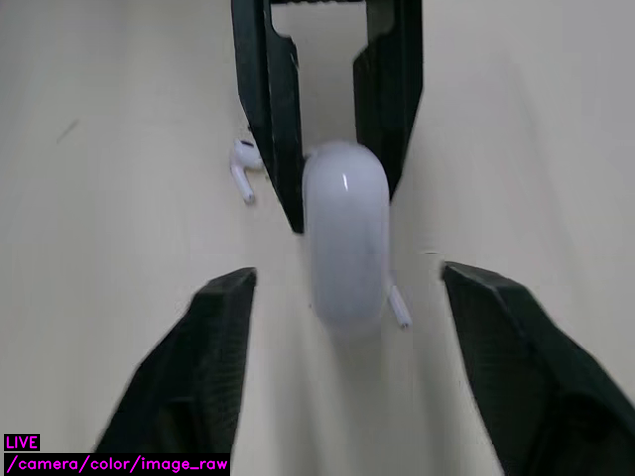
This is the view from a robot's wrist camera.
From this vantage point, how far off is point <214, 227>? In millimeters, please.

about 186 millimeters

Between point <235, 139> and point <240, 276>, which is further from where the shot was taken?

point <235, 139>

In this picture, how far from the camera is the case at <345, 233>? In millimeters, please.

about 91 millimeters

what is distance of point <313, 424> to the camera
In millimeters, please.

about 170 millimeters

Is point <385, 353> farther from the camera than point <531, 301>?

yes

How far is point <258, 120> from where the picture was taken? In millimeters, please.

about 106 millimeters

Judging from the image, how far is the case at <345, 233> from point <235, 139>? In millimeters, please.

about 127 millimeters

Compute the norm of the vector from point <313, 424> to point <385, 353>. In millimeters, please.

about 45 millimeters

